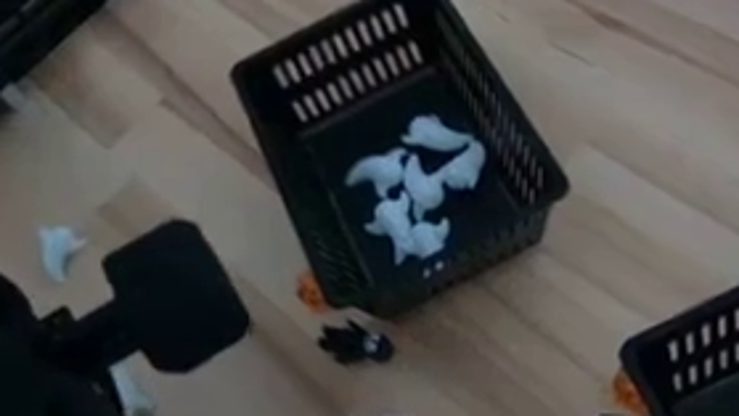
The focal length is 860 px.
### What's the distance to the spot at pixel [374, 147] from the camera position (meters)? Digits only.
0.463

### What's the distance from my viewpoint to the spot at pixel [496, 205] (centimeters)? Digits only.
42.2

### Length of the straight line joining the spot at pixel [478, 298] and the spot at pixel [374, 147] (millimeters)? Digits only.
106

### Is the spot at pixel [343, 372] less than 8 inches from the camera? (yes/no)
no

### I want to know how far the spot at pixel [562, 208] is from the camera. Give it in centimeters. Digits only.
41.5

